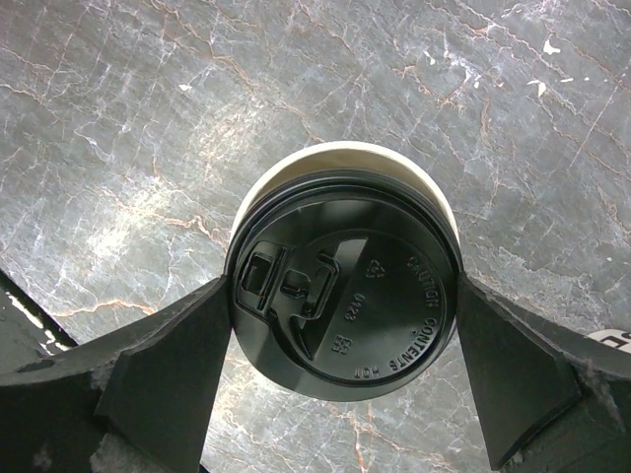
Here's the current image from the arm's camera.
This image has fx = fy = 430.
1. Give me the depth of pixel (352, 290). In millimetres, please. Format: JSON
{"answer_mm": 139}
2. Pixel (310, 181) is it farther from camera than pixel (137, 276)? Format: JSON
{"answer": false}
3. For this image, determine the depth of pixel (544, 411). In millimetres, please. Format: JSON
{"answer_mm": 79}
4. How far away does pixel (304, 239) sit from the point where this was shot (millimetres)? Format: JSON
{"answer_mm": 137}
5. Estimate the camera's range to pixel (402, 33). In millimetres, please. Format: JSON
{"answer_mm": 257}
